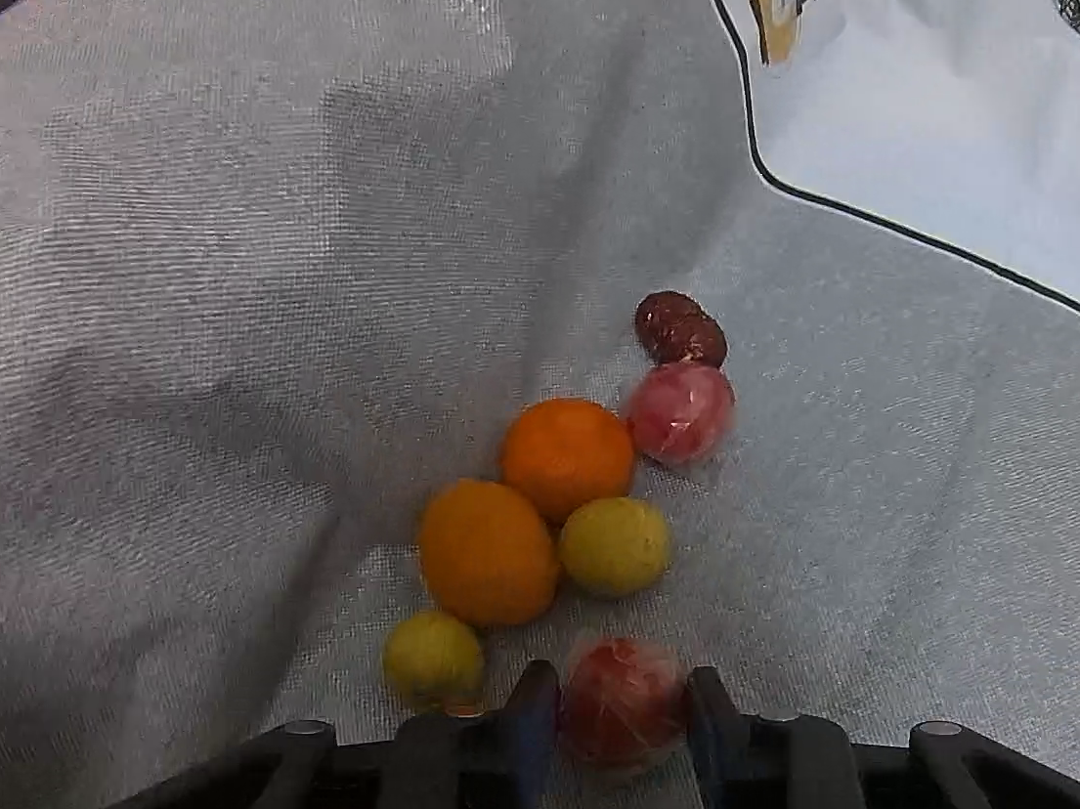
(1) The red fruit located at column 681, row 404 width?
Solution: Approx. 3.0 cm
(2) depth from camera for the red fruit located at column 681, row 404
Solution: Approx. 20.0 cm
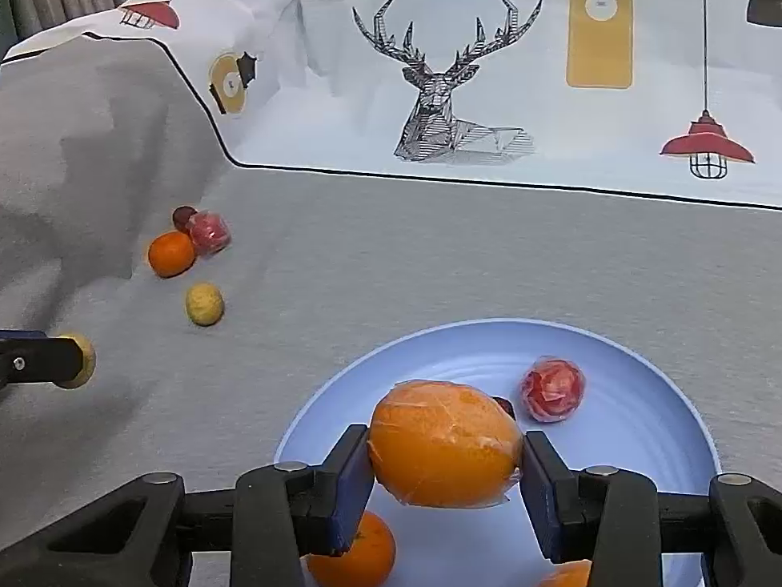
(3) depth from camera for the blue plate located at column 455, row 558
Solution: Approx. 24.2 cm
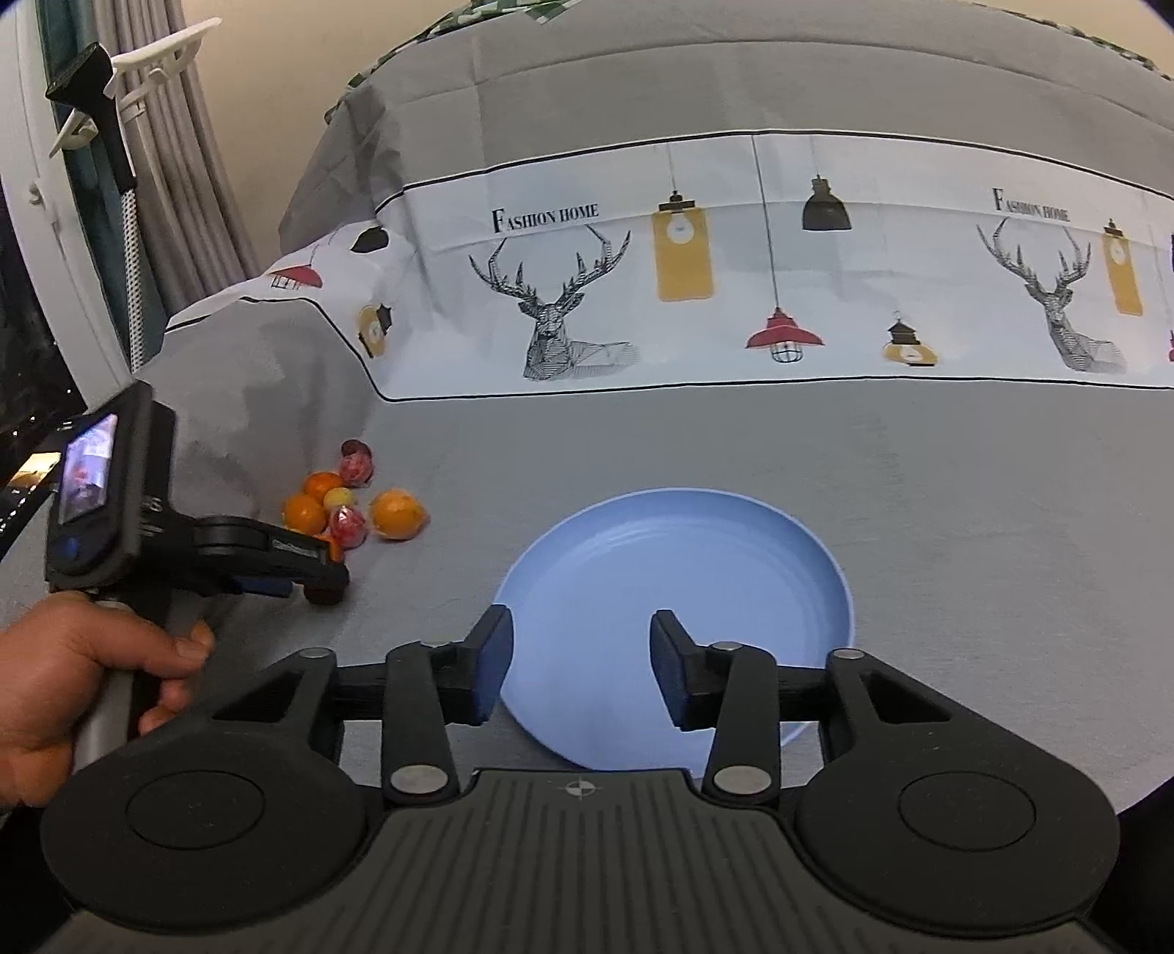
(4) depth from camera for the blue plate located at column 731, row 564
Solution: Approx. 32.8 cm
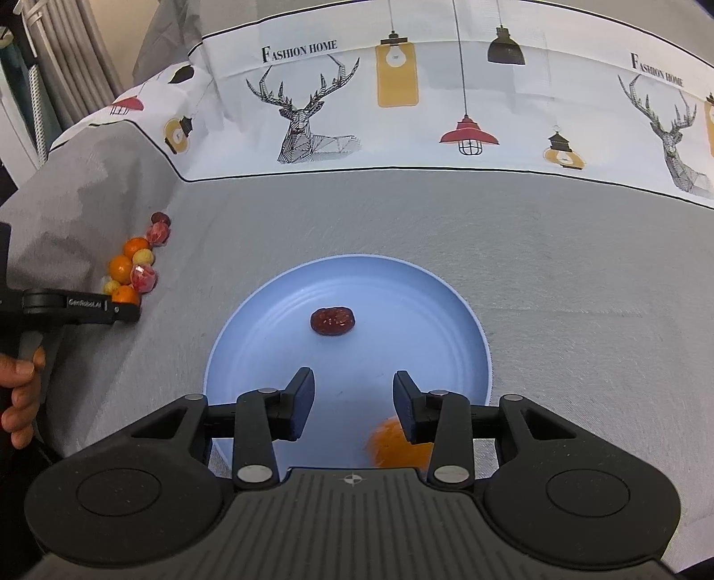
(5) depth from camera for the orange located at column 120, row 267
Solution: Approx. 33.5 cm
